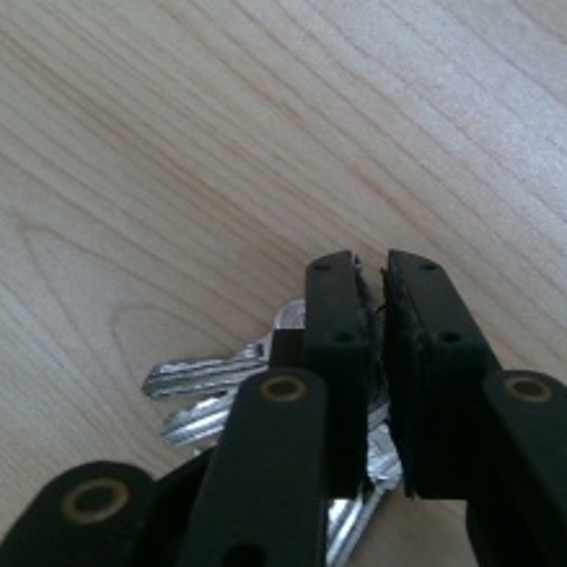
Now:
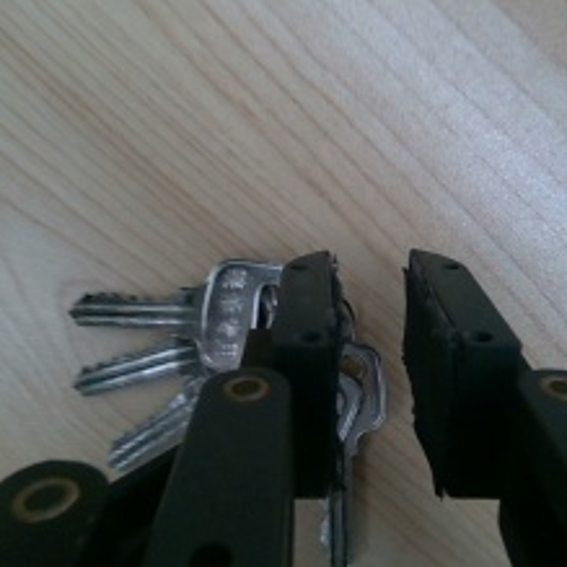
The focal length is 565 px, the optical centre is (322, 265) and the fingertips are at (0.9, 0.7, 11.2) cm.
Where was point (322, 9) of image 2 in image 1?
out of view
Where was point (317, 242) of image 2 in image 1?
[376, 241]
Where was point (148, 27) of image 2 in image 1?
[178, 33]
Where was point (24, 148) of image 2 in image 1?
[62, 174]
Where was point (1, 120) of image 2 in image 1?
[35, 146]
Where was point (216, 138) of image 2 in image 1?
[260, 143]
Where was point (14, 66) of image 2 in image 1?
[43, 88]
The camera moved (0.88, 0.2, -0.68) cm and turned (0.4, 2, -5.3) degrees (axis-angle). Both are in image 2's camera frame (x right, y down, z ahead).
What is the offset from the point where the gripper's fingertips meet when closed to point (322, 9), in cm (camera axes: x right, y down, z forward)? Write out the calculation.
In image 1: out of view, so can't triangulate
Depth ≈ 12.1 cm
Right of the camera = (x - centre x) * depth / focal length = (322 - 322) * 12.1 / 565 = 0.0 cm
Down from the camera = (y - centre y) * depth / focal length = (9 - 265) * 12.1 / 565 = -5.5 cm
Offset = (right, down, depth) - fingertips = (0.0, -5.5, 12.1) - (0.9, 0.7, 11.2) = (-0.9, -6.2, 0.9) cm
Between the fingers? no
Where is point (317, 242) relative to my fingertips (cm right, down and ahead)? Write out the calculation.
In image 1: (376, 241)
Lens distortion: small
Corrected for the turn = (376, 241) rotated by (-0.4, -2, 5.3) degrees = (358, 249)
Shift in x = 358 - 317 = 41 px
Pixels from centre = 358 - 322 = 36 px
Depth = (focal length * move right - pixels from centre * move ahead) / shift = (565 * 0.88 - 36 * (-0.68)) / 41 = (497.2 - (-24.48)) / 41 = 521.68 / 41 = 12.7 cm
Right of the camera = (x - centre x) * depth / focal length = (317 - 322) * 12.7 / 565 = -0.1 cm
Down from the camera = (y - centre y) * depth / focal length = (242 - 265) * 12.7 / 565 = -0.5 cm
Offset = (right, down, depth) - fingertips = (-0.1, -0.5, 12.7) - (0.9, 0.7, 11.2) = (-1.0, -1.2, 1.5) cm
Between the fingers? no
